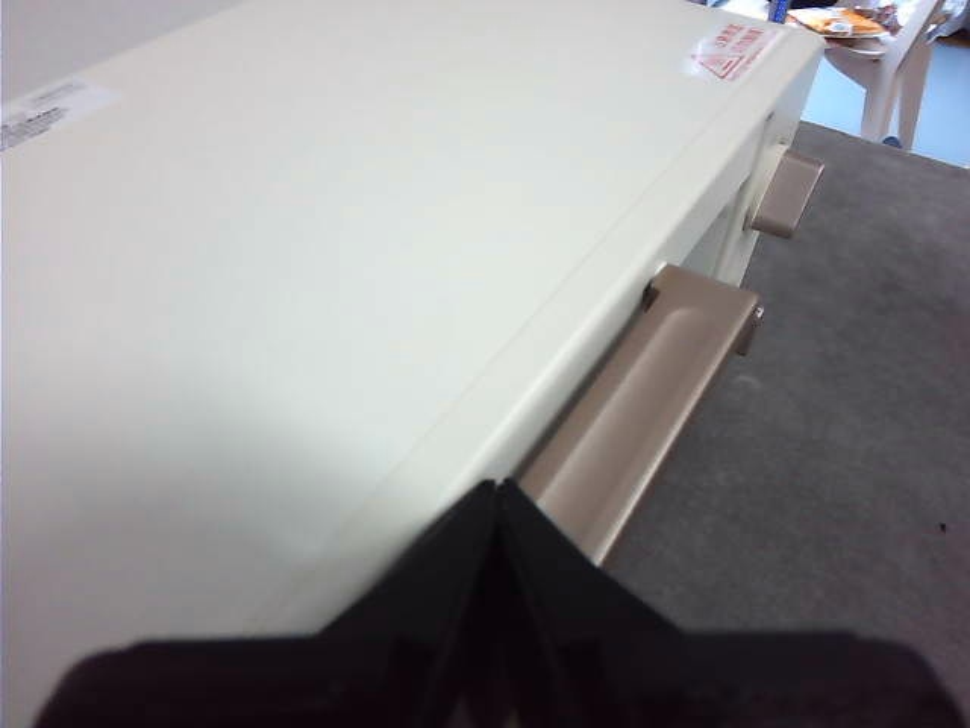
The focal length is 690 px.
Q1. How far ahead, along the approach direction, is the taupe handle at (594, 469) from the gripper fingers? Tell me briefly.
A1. 22 millimetres in the pointing direction.

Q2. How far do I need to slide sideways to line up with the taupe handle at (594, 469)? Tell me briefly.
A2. Close to 20 millimetres to the right.

